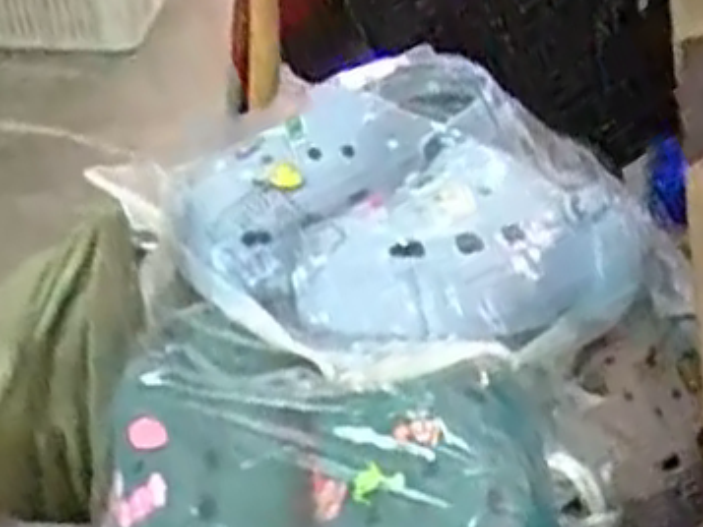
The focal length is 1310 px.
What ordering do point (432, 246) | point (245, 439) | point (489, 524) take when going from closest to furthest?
1. point (489, 524)
2. point (245, 439)
3. point (432, 246)

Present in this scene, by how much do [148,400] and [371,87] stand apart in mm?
272

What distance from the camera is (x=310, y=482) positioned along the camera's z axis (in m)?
0.67

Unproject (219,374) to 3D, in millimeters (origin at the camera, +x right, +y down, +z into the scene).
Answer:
(-73, 61, 721)

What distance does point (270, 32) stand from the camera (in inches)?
50.21

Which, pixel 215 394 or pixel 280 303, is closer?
pixel 215 394

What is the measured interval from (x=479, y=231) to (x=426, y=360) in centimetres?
10.0

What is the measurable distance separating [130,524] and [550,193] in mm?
336

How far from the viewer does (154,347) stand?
2.499 feet

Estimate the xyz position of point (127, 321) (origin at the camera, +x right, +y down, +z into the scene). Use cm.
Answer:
(-15.6, 4.0, 90.9)

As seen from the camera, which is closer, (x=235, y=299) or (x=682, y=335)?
(x=235, y=299)

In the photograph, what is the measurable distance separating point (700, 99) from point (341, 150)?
0.928 ft

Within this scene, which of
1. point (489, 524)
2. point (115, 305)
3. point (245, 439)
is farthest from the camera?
point (115, 305)

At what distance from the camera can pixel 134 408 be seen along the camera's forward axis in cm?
71.9

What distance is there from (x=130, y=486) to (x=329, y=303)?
0.521 ft

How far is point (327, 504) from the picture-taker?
661mm

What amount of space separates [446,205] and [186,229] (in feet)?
0.53

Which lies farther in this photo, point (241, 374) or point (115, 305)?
point (115, 305)

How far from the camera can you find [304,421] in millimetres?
693

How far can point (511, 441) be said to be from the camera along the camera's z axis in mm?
725

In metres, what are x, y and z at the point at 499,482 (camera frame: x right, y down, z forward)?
(0.074, 0.109, 0.651)

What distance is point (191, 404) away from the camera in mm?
714

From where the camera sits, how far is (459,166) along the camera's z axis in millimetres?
838
